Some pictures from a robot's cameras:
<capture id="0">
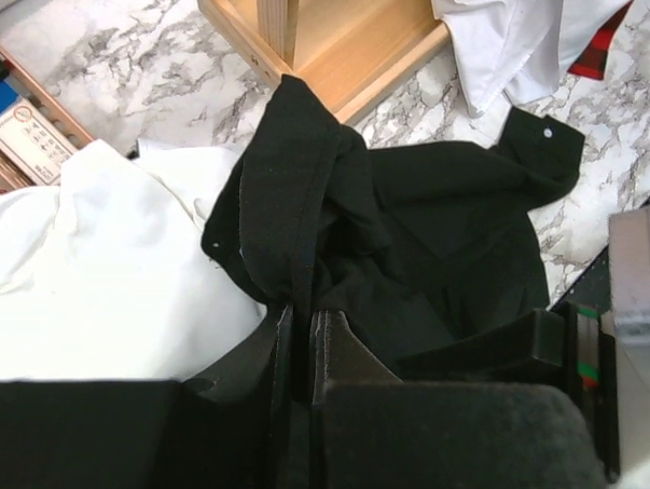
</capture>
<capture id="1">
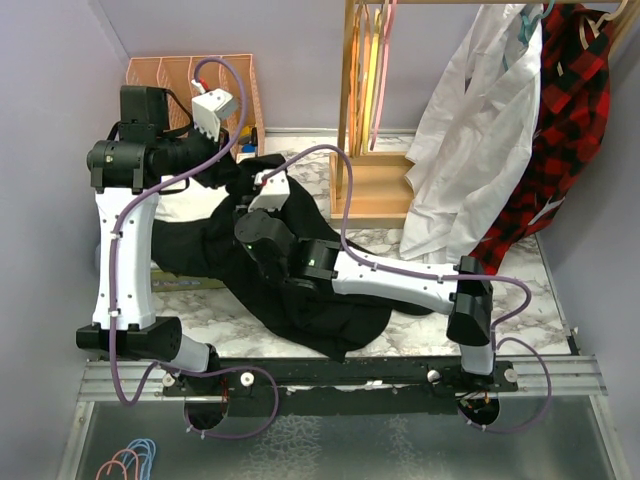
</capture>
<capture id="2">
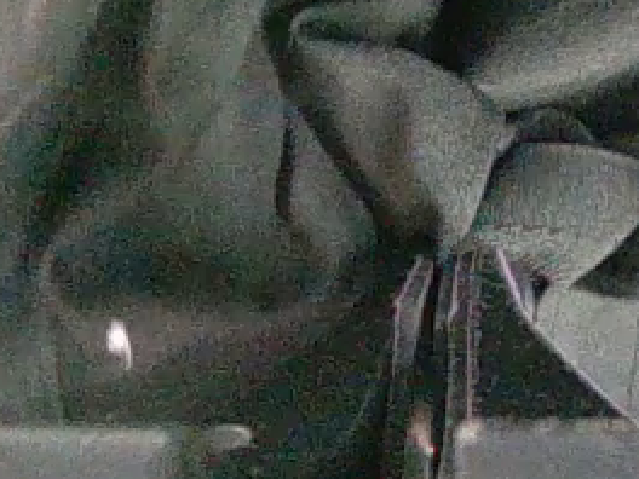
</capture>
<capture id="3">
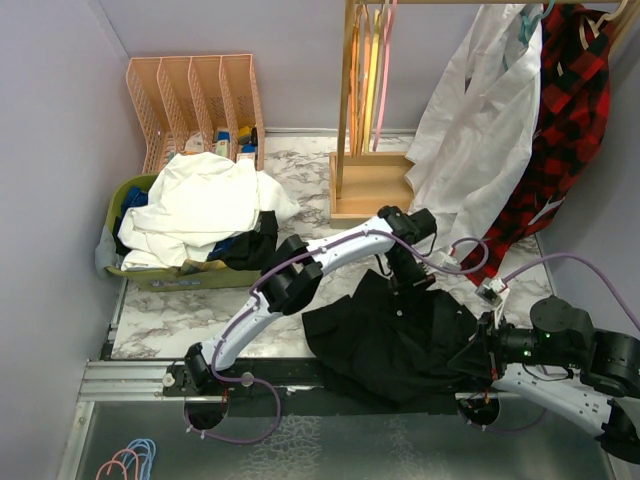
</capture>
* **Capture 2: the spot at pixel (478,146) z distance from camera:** 12.9 cm.
